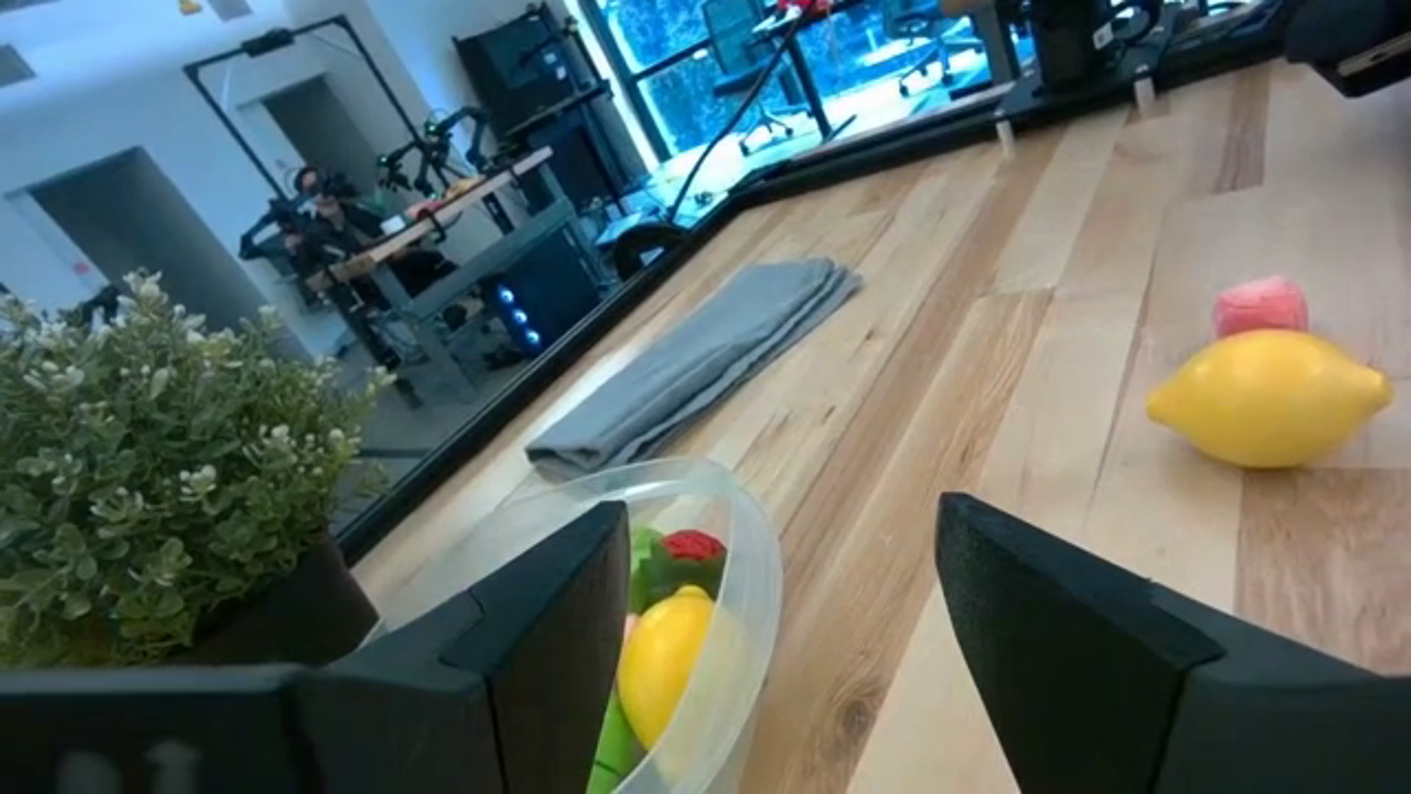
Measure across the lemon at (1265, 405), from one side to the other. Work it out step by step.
Actual size: about 4.4 cm
Opposite edges: (1234, 461), (1306, 334)
Size in the image = sqrt((1306 - 1234)^2 + (461 - 334)^2) = 146 px
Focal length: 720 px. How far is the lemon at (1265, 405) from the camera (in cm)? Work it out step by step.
Depth = focal length * actual size / size in the image = 720 * 4.4 / 146 = 21.7 cm
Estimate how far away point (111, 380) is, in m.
0.275
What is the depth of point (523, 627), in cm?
6.6
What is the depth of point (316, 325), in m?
3.733
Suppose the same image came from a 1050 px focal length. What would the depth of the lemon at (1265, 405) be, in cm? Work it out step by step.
Depth = focal length * actual size / size in the image = 1050 * 4.4 / 146 = 31.6 cm
